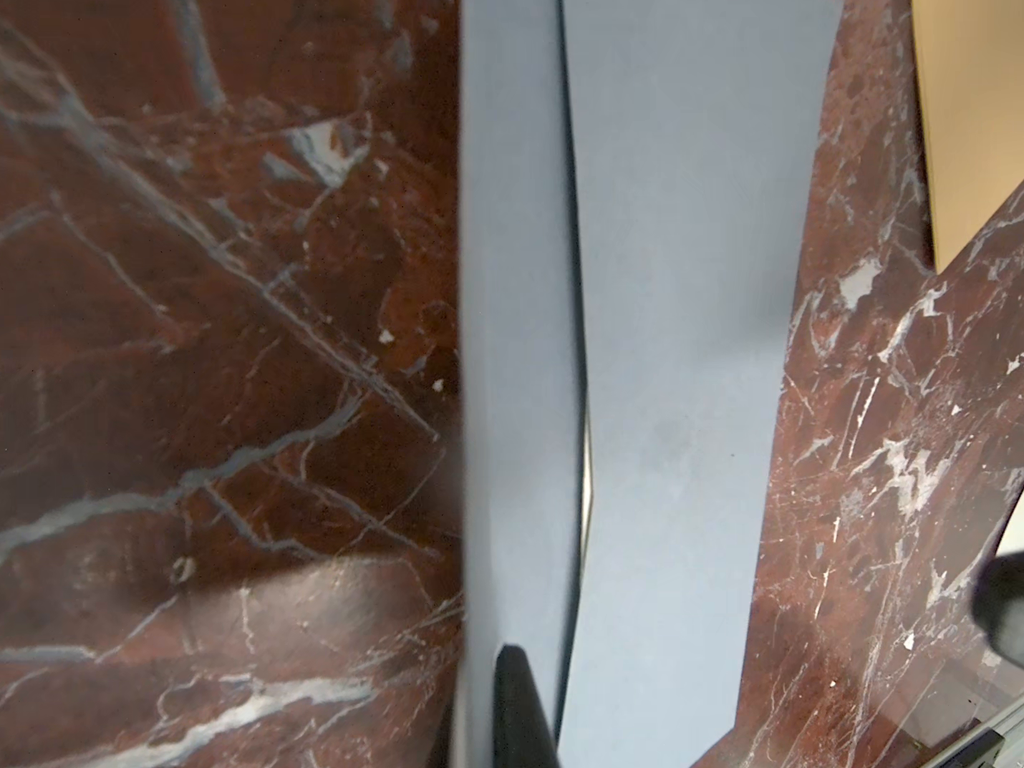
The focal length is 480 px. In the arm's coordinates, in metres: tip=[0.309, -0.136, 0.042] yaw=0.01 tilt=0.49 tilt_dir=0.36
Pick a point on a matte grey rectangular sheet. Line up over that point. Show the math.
Matte grey rectangular sheet: at (699, 54)
Going straight down, the gripper lands at: (439, 577)
Offset right in the image: about 0.067 m
Offset up in the image: about 0.114 m
Image right, in the arm's axes = (cos(yaw), sin(yaw)) = (cos(0.01), sin(0.01)) = (1.000, 0.010)
Image up, in the arm's axes = (-sin(yaw), cos(yaw)) = (-0.010, 1.000)
Move = offset right * image right + offset up * image up = 0.067 * (1.000, 0.010) + 0.114 * (-0.010, 1.000) = (0.066, 0.115) m
Target = tip + move = (0.309, -0.136) + (0.066, 0.115) = (0.375, -0.021) m
Distance to move = sqrt(0.066^2 + 0.115^2) = 0.133 m
Lined up already (within 0.02 m)? 0.133 >= 0.02, so no
